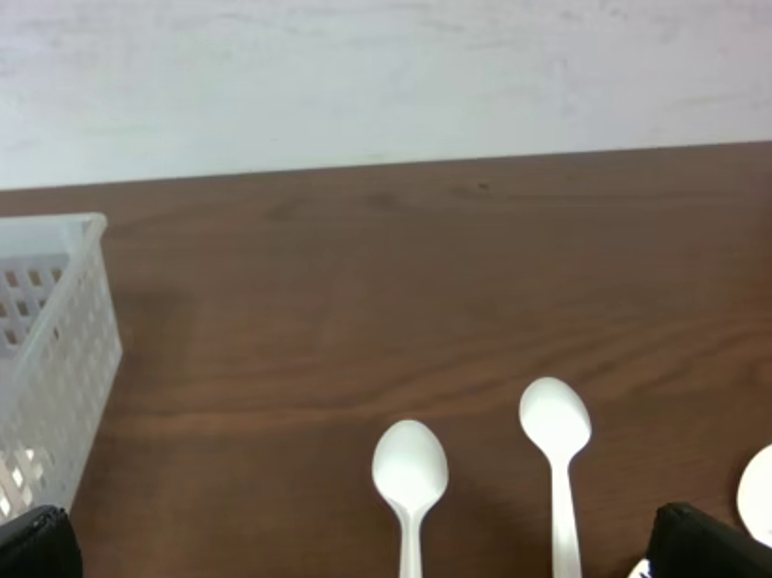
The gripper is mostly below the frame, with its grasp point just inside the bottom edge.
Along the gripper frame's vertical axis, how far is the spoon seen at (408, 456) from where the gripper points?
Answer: down: 11.3 cm
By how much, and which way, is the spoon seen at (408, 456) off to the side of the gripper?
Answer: right: 2.8 cm
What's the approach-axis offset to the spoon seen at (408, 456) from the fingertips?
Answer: roughly 18.4 cm
